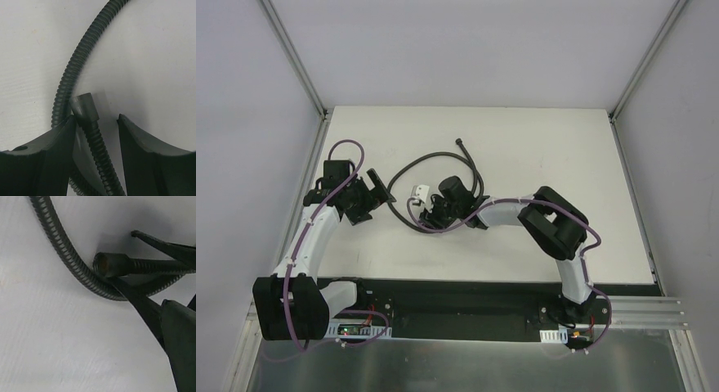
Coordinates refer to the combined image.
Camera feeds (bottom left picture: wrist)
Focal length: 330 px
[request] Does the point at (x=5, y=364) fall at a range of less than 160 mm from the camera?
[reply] no
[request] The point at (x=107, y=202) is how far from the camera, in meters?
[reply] around 0.256 m
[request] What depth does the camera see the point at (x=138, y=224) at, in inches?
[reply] around 11.2 in
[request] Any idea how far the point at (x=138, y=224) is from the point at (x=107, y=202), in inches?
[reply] around 1.6 in
